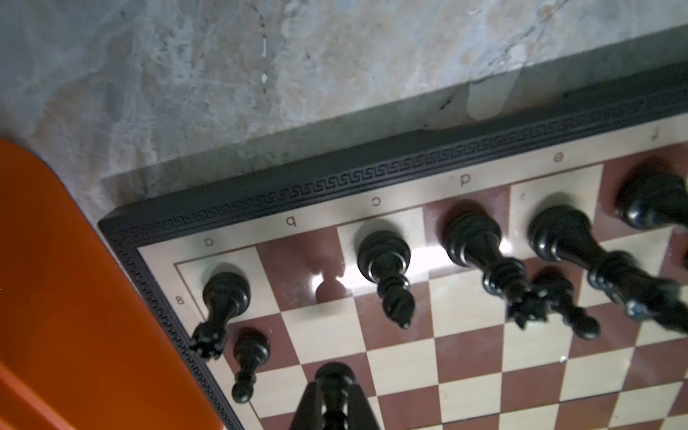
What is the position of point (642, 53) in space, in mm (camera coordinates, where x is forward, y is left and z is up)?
(106, -101, 51)

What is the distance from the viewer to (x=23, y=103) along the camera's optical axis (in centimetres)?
9.8

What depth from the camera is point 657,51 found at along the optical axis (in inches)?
4.20

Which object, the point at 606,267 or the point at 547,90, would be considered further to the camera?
the point at 547,90

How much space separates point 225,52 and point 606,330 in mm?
190

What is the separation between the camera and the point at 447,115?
110 millimetres

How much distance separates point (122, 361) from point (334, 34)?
14.0 centimetres

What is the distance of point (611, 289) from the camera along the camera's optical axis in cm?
8.7

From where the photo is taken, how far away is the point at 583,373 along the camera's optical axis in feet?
0.488

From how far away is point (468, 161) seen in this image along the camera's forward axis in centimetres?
10.1

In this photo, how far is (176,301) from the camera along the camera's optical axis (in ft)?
0.379

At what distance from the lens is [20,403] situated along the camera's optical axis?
0.080 meters

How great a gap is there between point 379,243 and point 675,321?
2.97 inches

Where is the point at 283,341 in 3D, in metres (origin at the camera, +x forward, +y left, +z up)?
(0.128, 0.027, -0.052)

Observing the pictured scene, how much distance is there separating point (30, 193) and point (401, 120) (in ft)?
0.428

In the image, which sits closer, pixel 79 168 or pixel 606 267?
pixel 606 267
